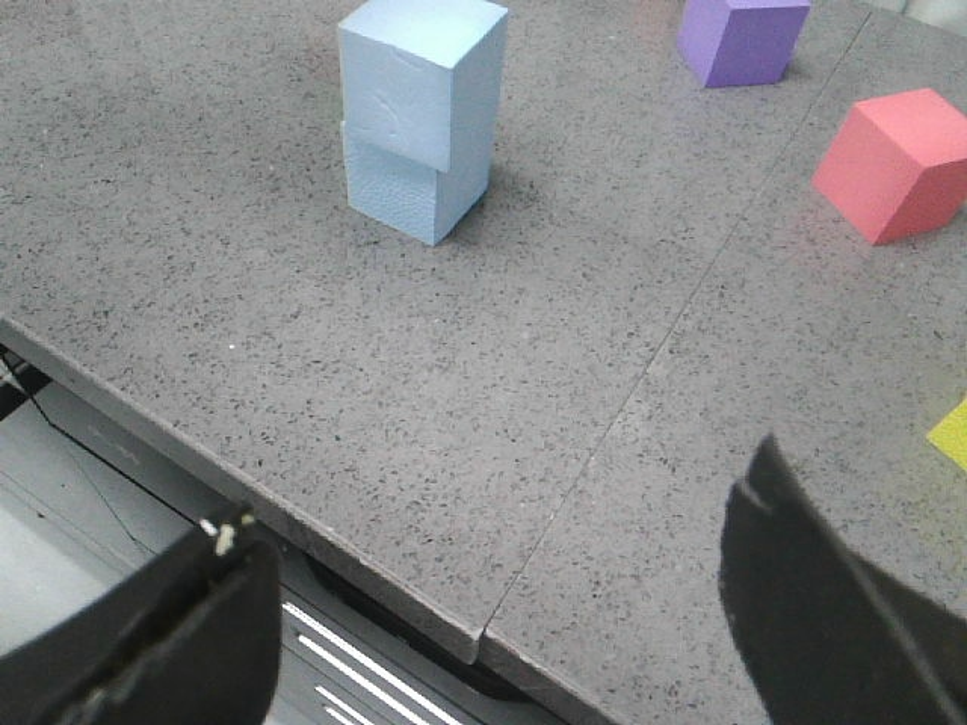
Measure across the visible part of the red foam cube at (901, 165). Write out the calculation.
True span ≈ 8.8 cm
Edge pixels: (845, 120), (957, 210)
Span in pixels = sqrt((957 - 845)^2 + (210 - 120)^2) = 144 px
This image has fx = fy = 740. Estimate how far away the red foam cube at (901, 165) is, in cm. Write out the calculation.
Distance from the camera = focal length * true span / span in pixels = 740 * 8.8 / 144 = 45.2 cm
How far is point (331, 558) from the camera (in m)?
0.326
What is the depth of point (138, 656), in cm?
7.6
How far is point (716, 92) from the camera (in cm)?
54.1
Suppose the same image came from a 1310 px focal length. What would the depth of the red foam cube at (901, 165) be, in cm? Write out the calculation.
Distance from the camera = focal length * true span / span in pixels = 1310 * 8.8 / 144 = 80.1 cm
